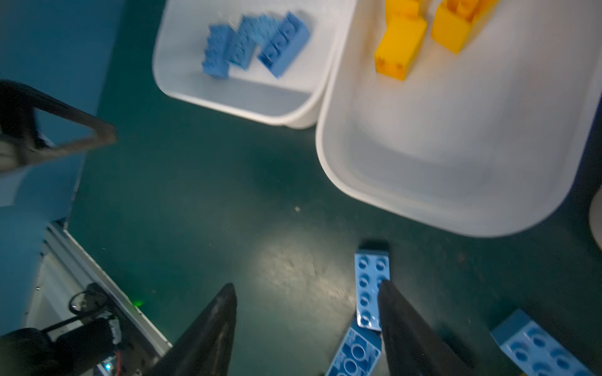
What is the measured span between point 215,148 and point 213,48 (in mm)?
127

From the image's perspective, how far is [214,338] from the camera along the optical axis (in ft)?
0.242

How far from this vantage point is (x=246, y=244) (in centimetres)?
27.3

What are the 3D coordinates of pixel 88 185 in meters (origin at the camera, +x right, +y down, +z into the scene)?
(-0.423, 0.022, 0.416)

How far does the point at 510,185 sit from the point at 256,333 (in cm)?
29.3

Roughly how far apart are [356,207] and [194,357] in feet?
0.617

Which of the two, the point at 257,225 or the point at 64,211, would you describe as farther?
the point at 64,211

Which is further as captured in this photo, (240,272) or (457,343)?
(240,272)

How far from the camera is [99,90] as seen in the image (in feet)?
1.425

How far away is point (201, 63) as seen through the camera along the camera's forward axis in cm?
30.4

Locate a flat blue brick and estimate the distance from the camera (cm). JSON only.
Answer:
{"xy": [370, 280], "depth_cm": 19.7}

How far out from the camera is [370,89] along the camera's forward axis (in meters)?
0.223

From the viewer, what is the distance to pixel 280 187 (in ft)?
0.855

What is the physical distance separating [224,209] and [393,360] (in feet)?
0.833

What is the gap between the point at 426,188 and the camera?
0.628 ft

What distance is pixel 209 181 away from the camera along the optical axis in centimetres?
30.2

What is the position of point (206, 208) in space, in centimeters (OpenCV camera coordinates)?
(-13.7, 4.6, 30.2)

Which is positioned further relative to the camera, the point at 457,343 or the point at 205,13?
the point at 205,13
